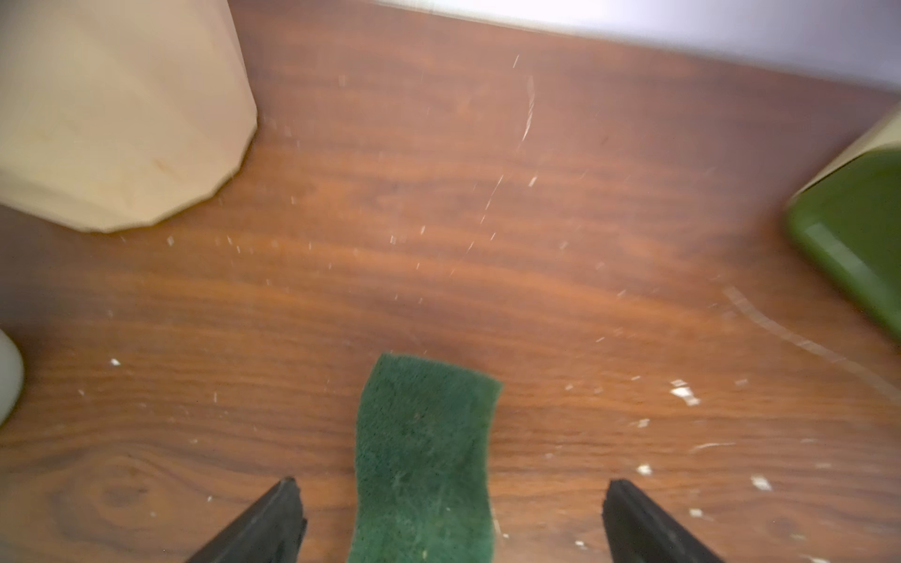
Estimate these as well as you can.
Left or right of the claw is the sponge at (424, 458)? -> Left.
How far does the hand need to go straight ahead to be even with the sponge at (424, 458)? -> 4.1 cm.
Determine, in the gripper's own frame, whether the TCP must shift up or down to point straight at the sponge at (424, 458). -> Down.
